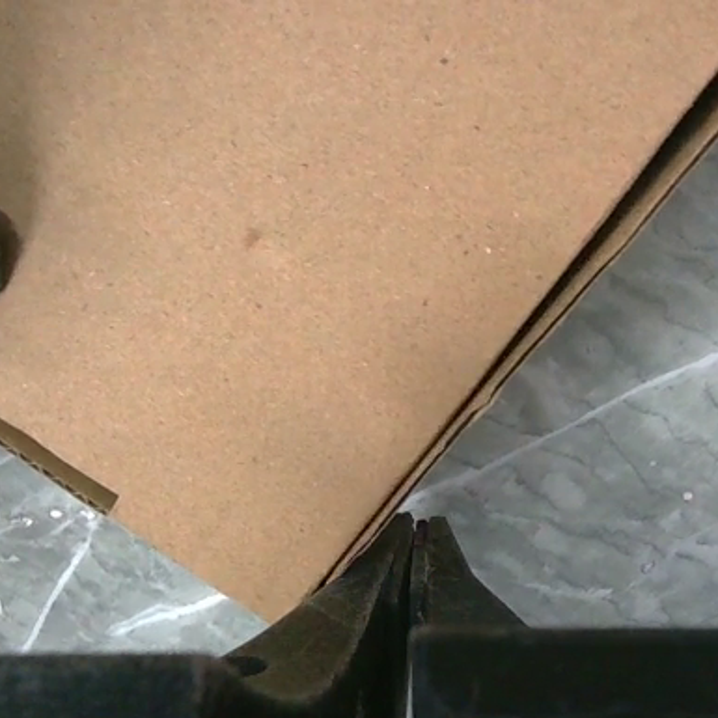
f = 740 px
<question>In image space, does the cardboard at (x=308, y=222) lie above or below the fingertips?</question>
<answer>Above.</answer>
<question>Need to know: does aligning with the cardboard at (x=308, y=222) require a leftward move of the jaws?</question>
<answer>Yes.</answer>
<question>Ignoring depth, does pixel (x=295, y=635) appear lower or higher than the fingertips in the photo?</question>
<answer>Lower.</answer>
